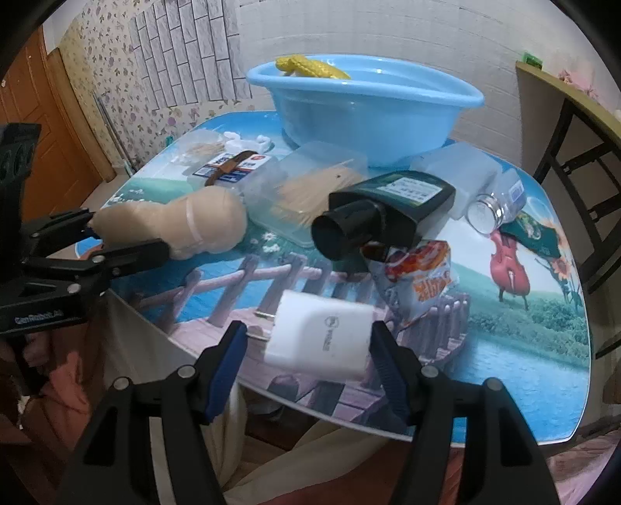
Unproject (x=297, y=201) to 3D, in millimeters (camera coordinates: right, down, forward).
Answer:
(-8, -45, 174)

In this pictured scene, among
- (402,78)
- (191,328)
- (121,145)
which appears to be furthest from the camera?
(121,145)

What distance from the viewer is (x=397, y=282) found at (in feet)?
0.386

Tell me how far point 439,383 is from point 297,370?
0.059 metres

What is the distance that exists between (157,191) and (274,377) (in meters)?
0.241

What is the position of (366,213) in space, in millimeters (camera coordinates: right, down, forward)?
(29, -24, 114)

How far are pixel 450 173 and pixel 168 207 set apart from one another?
0.217 metres

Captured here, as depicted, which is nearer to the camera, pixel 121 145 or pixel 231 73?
pixel 231 73

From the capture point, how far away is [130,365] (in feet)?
0.404

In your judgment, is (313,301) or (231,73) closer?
(313,301)

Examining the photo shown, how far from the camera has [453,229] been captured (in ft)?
0.545

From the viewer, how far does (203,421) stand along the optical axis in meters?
0.061

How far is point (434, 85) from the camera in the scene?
0.216 m

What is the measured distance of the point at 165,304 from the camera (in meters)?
0.142

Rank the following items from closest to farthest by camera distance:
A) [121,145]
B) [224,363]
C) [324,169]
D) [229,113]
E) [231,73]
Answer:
1. [224,363]
2. [324,169]
3. [229,113]
4. [231,73]
5. [121,145]

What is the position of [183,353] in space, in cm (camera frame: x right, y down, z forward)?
(-7.7, 5.6, 12.4)

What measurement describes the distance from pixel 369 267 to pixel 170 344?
0.134 metres

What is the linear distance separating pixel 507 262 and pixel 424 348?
111 millimetres

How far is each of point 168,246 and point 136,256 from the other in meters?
0.023

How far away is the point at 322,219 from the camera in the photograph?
0.373 feet

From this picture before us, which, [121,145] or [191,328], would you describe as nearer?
[191,328]

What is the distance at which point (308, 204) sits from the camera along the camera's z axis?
171 millimetres

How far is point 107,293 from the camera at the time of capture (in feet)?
0.490
